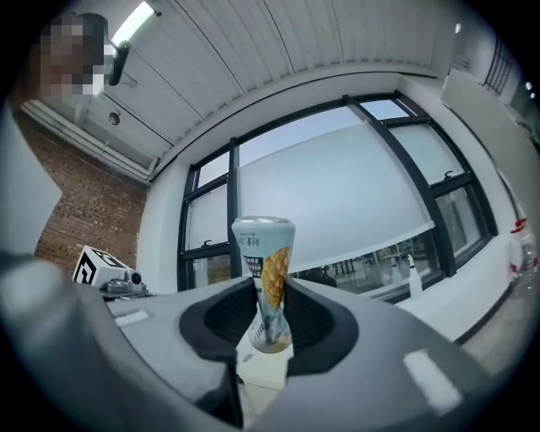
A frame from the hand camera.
Query: Does the spot at 322,155 appear closer to the camera than the spot at 253,116 in this picture? Yes or no?
Result: Yes
Query: Does the spot at 326,148 appear closer to the camera than the spot at 198,244 in this picture? Yes or no?
Result: Yes
Query: Not the pixel distance, the real one: how far is the spot at 223,237 from the spot at 326,148? Roughly is fine.
Result: 137 centimetres
